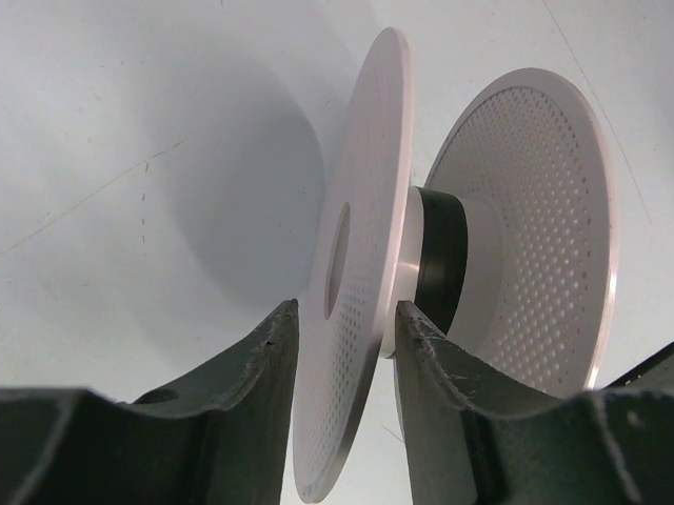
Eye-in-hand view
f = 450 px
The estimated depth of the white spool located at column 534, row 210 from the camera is sixteen centimetres.
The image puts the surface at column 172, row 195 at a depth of thirty centimetres.
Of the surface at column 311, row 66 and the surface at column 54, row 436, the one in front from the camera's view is the surface at column 54, row 436.
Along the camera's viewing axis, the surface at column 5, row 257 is twenty-eight centimetres out.
